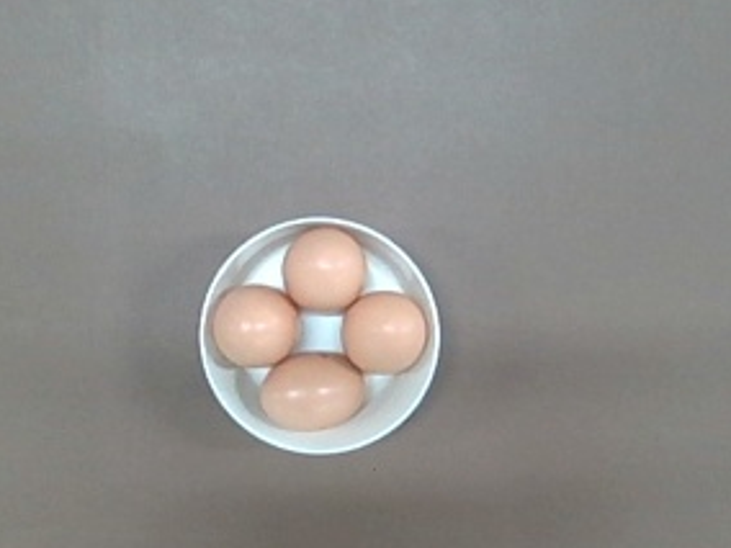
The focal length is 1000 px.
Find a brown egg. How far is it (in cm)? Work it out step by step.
Pixel: (312, 394)
Opposite edges: (261, 392), (364, 392)
Apparent size = 364 - 261 = 103 px
Real size ≈ 5.3 cm
Distance = focal length · real size / apparent size = 1000 · 5.3 / 103 = 51.5 cm
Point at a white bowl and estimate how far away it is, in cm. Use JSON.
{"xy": [253, 266], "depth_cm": 52.0}
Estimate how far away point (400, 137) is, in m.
0.52
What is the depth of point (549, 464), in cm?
55.4
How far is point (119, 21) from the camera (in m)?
0.51
